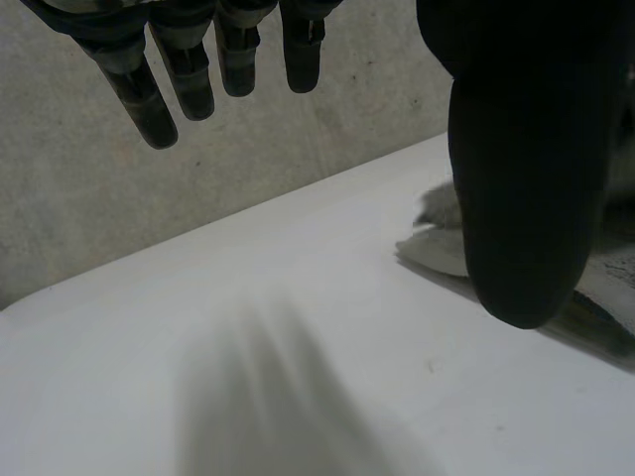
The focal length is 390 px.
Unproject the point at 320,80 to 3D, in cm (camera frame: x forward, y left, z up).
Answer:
(67.6, -0.4, 28.0)

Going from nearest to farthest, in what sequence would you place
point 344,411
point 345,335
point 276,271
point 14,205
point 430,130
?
1. point 344,411
2. point 345,335
3. point 276,271
4. point 14,205
5. point 430,130

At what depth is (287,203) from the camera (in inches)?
25.06

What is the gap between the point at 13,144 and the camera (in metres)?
0.550

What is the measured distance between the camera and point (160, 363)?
12.06 inches

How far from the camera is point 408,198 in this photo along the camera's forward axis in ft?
1.581

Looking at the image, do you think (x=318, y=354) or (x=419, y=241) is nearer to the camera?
(x=318, y=354)

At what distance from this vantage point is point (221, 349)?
299mm

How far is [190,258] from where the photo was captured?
52.8cm

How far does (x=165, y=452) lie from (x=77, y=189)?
1.663 ft

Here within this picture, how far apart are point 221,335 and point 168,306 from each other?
11.3 centimetres

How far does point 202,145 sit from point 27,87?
0.245m

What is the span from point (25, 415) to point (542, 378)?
359 mm

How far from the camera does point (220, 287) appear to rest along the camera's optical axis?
1.335 feet

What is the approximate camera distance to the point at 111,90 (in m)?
0.574

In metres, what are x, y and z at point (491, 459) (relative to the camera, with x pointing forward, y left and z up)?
(0.161, -0.072, -0.091)

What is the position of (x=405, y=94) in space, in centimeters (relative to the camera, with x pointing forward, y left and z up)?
(73.8, -16.5, 27.9)

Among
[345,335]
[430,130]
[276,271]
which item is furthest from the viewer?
[430,130]

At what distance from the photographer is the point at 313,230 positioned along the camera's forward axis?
1.571 ft

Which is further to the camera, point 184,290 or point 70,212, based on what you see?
point 70,212

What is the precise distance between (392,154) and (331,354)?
0.568 metres

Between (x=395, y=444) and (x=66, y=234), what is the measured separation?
2.007 ft

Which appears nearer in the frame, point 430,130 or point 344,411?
point 344,411
